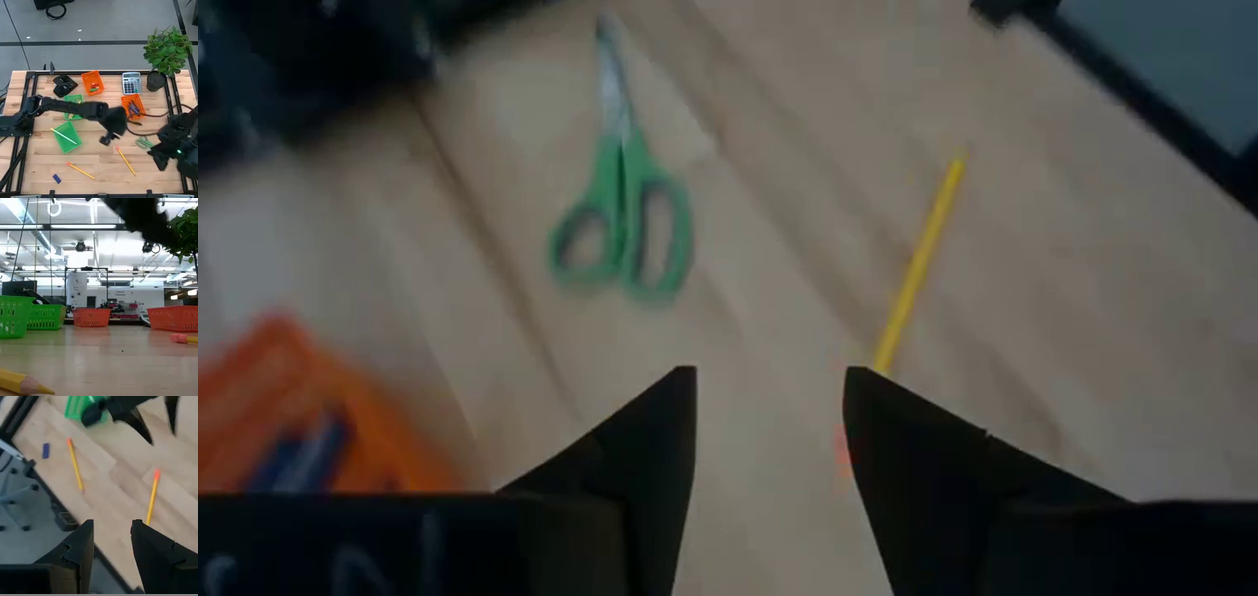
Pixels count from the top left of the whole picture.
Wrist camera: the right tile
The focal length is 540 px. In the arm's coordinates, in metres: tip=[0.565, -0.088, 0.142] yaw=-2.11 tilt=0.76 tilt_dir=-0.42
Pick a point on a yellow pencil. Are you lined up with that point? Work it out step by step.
Yellow pencil: at (919, 272)
Where the gripper would land if lowered straight down: (793, 469)
Gap right in the picture ≈ 0.066 m
Gap up in the picture ≈ 0.091 m
Picture right, in the arm's axes = (cos(yaw), sin(yaw)) = (cos(-2.11), sin(-2.11)) = (-0.513, -0.858)
Picture up, in the arm's axes = (-sin(yaw), cos(yaw)) = (0.858, -0.513)
Move = gap right × picture right + gap up × picture up = 0.066 × (-0.513, -0.858) + 0.091 × (0.858, -0.513) = (0.044, -0.103) m
Goal = tip + move = (0.565, -0.088) + (0.044, -0.103) = (0.609, -0.191) m
Distance to move = √(0.044² + (-0.103)²) = 0.112 m
Lined up (within 0.02 m)? 0.112 ≥ 0.02, so no
